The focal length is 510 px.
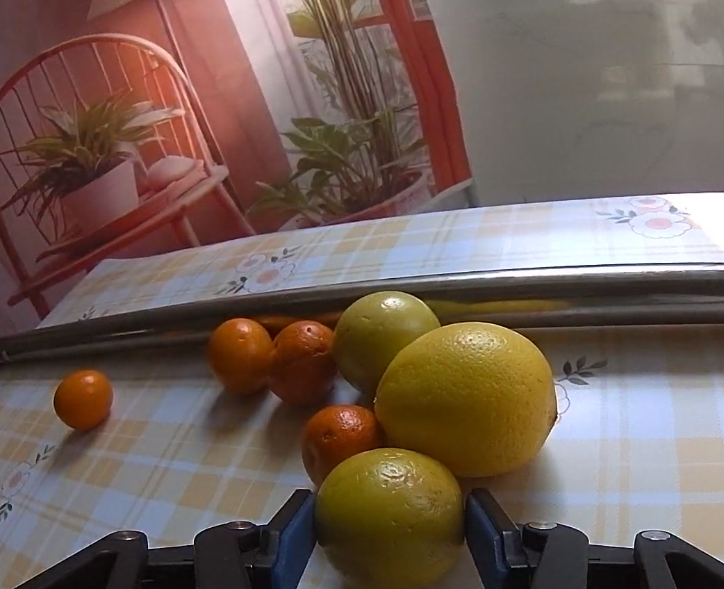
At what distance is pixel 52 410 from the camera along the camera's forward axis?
33.3 cm

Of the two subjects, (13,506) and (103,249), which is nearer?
(13,506)

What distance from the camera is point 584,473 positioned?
16.8 centimetres

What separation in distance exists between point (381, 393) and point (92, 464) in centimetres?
19.7

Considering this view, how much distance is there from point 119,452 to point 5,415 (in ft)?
0.63

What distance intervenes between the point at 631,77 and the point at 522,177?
0.40 metres

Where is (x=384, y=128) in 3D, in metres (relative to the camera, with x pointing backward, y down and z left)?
(-1.008, -0.333, -0.041)

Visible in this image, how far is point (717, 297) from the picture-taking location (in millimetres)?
192

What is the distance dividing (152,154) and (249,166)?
0.18 meters

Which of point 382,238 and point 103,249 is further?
point 103,249

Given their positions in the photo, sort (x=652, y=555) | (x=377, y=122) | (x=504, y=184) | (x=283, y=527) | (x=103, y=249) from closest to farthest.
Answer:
1. (x=652, y=555)
2. (x=283, y=527)
3. (x=103, y=249)
4. (x=377, y=122)
5. (x=504, y=184)

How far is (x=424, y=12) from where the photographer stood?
947 millimetres

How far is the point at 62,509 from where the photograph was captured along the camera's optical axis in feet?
0.80

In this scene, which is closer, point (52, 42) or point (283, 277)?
point (283, 277)

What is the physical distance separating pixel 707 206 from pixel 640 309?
0.497 feet

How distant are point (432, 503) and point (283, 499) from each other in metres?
0.10

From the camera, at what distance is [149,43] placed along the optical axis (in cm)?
76.1

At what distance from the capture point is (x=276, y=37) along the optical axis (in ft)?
2.81

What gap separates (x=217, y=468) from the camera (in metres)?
0.23

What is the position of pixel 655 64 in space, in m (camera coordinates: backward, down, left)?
(-1.007, -0.577, -0.670)

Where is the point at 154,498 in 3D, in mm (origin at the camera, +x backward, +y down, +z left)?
(-228, 96, 104)

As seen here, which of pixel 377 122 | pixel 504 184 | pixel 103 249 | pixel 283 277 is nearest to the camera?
pixel 283 277

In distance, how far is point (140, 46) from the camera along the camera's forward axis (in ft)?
2.48
